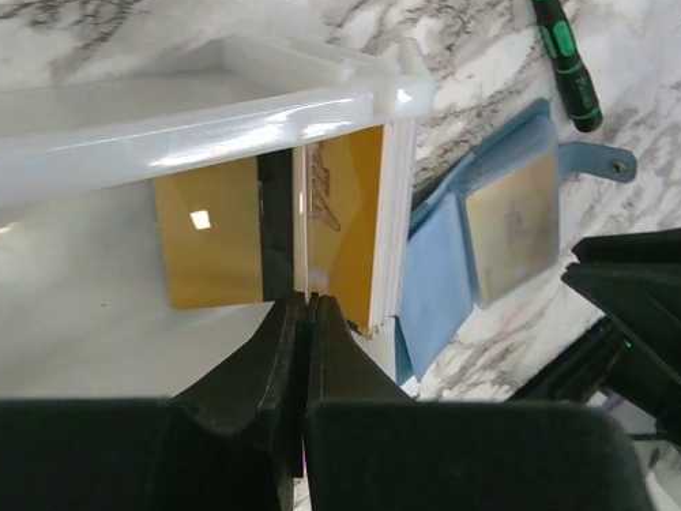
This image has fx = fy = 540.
Judging by eye, pixel column 395, row 346 is twenty-seven centimetres from the camera.
The distance from pixel column 215, row 76 to pixel column 247, row 30 is two centimetres.
The straight-line distance between pixel column 395, row 346 and pixel column 233, row 25 is seventeen centimetres.
The actual distance between pixel column 431, row 156 and pixel column 568, row 29 is close to nine centimetres.
In camera coordinates, pixel column 249, row 372 has a depth of nine centimetres.
The distance between the lens and pixel column 568, row 29 is twenty-six centimetres.
The camera is separated from pixel column 215, row 76 by seventeen centimetres.
Measured from the camera, pixel column 233, row 25 is seventeen centimetres away.
